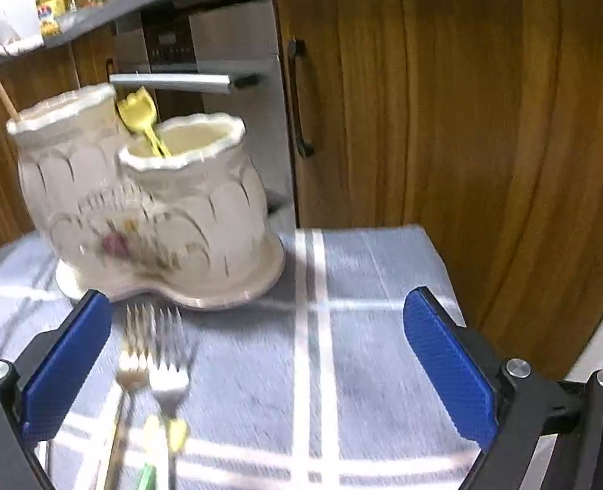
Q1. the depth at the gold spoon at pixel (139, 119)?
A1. The gold spoon at pixel (139, 119) sits about 0.213 metres away.

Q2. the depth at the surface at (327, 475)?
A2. The surface at (327, 475) sits about 0.153 metres away.

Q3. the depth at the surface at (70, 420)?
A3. The surface at (70, 420) sits about 0.171 metres away.

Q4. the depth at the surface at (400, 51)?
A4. The surface at (400, 51) sits about 0.306 metres away.

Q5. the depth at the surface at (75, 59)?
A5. The surface at (75, 59) sits about 0.975 metres away.

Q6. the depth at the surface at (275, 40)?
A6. The surface at (275, 40) sits about 0.397 metres away.

